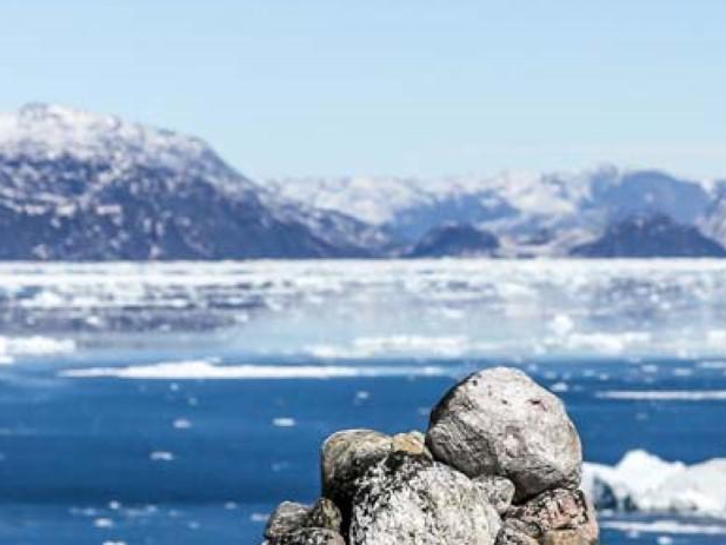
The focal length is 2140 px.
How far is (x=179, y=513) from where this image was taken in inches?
2405

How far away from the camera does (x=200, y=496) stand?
213 feet

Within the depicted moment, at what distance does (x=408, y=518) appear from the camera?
17.1m

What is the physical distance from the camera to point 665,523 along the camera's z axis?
188 ft

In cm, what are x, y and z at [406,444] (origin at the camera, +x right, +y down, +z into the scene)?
(37, 147, 1829)

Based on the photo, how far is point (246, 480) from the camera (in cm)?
6805

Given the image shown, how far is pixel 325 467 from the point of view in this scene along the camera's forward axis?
18.3 metres

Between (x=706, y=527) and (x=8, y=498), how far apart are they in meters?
21.3

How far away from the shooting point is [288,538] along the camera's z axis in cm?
1842

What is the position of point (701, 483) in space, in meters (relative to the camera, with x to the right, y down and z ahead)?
(9.60, 5.99, 59.98)

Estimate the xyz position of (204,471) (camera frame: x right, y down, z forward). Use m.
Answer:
(-5.14, 6.51, 70.67)

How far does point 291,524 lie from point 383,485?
5.22 ft

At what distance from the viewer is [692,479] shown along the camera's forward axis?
6017cm

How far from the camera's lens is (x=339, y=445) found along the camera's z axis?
60.1 feet
